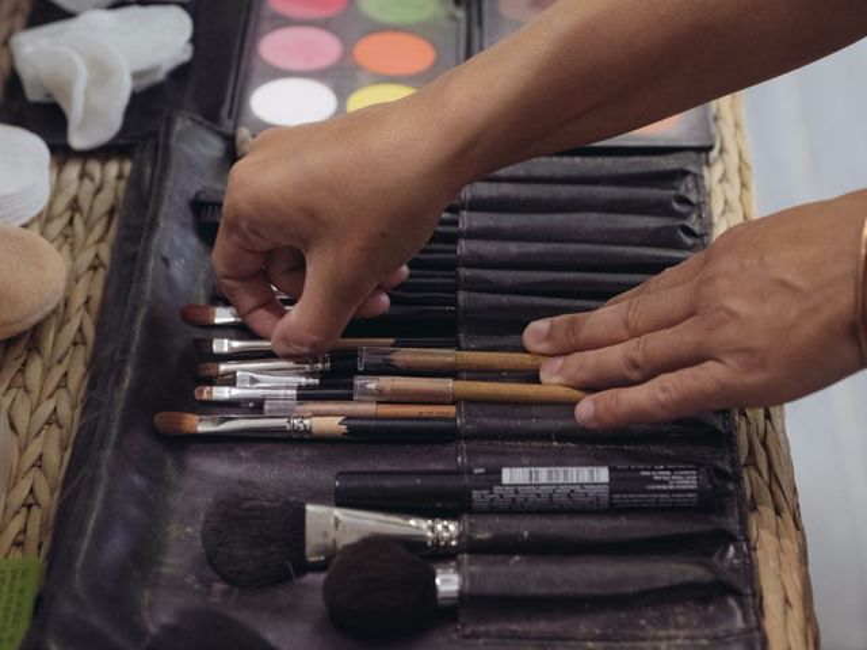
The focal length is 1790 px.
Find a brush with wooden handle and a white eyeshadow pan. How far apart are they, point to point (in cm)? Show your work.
Brush with wooden handle: at (310, 428), depth ≈ 63.0 cm
White eyeshadow pan: at (293, 102), depth ≈ 78.5 cm
Difference across the image ≈ 13.5 cm
Depth difference = 78.5 - 63.0 = 15.5 cm
Total distance = sqrt(difference across the image^2 + depth difference^2) = sqrt(13.5^2 + 15.5^2) = 20.6 cm
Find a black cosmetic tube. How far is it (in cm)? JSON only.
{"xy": [527, 488], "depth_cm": 60.4}
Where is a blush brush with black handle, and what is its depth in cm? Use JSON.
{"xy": [320, 532], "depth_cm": 59.1}
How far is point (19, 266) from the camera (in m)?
0.680
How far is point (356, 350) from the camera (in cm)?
65.0
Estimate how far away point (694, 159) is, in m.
0.740
